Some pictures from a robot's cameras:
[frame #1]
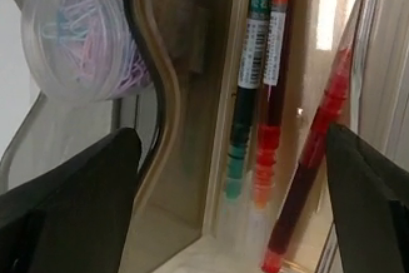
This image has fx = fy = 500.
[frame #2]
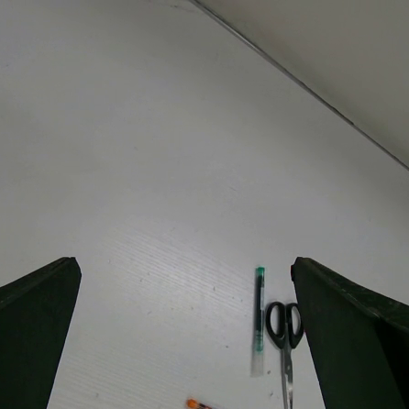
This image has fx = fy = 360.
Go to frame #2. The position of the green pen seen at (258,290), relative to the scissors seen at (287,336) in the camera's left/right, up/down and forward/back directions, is 39 millimeters left, 63 millimeters up and 1 millimeter forward.
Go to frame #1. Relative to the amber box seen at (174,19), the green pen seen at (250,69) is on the right in the image.
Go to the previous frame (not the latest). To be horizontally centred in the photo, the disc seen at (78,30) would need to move right.
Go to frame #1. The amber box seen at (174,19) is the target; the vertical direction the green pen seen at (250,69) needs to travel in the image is up.
